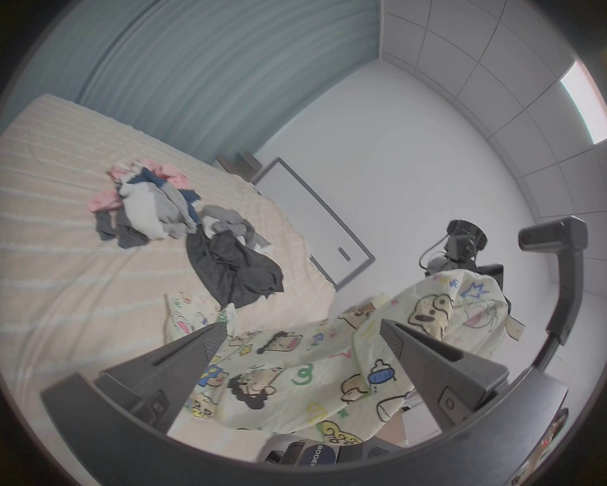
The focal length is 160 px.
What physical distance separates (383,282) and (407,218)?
63.2 cm

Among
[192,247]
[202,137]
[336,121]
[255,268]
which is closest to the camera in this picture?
[192,247]

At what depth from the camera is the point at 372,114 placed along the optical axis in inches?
55.68

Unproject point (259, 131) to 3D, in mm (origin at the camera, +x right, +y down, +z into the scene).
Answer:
(-481, -1238, 1565)

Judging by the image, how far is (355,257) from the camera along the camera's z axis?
4.687ft

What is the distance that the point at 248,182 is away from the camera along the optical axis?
1.686 metres

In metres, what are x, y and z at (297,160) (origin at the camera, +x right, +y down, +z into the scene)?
(-0.053, -0.887, 1.640)

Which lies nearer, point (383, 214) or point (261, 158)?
point (383, 214)

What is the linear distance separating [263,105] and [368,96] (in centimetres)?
119.7

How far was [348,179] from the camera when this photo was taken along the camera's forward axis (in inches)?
58.98

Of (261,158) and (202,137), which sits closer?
(202,137)

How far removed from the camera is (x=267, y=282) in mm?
559

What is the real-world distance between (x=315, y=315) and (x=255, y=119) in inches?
72.01

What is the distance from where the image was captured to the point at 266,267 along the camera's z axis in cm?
60.0

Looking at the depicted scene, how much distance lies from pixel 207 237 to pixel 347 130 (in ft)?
5.618

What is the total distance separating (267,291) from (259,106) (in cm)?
169.0

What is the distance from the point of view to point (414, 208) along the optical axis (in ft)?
4.354

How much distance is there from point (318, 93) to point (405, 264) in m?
2.110

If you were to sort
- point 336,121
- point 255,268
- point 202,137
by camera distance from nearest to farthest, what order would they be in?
point 255,268, point 202,137, point 336,121

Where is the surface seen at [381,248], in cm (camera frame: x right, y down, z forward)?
(71.1, 4.5, 140.4)

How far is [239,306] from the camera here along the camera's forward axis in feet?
1.500

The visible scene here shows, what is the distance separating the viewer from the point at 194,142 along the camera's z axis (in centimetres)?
114.5

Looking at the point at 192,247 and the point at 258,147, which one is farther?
the point at 258,147
